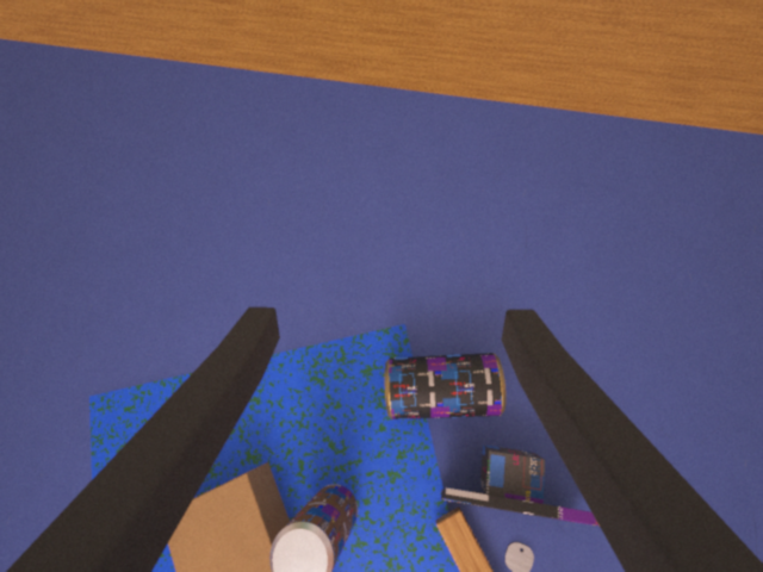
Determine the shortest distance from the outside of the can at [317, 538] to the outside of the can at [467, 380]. 4 inches
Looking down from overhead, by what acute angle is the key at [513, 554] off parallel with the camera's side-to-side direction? 69°
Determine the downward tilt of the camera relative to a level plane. 75°
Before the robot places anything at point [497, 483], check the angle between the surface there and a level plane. 0°
